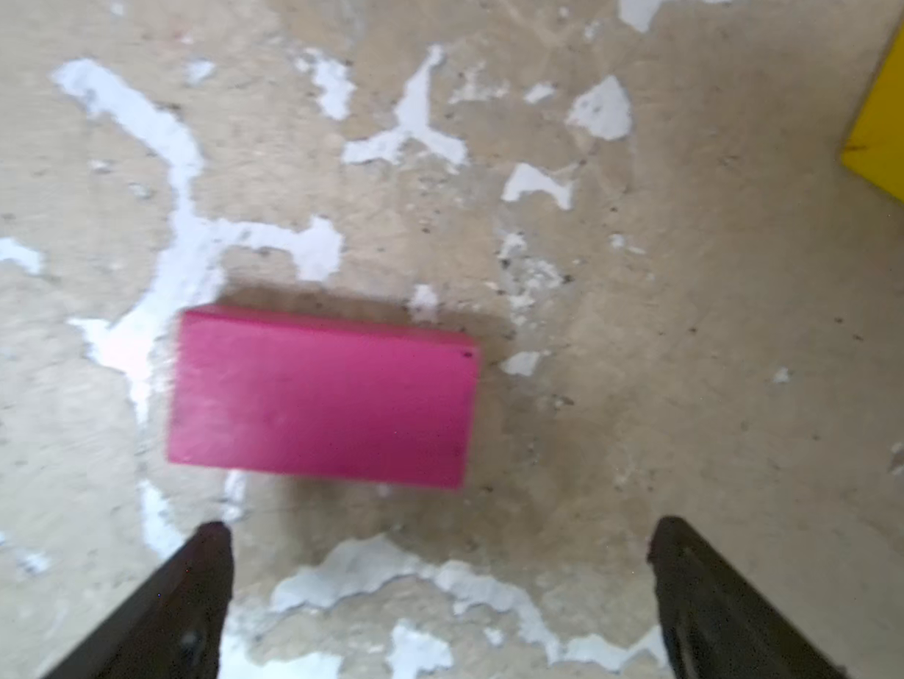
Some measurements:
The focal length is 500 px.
Quick one: is the red block near <300, 394> leftward of the tool tip? Answer: Yes.
How far must I push the gripper forward so the fingertips line up with the red block near <300, 394>? Answer: Around 1.6 cm to go.
Do the fingers need to come up or go down in the wrist cam's view to aim at the red block near <300, 394>? Answer: Go up to aim at the red block near <300, 394>.
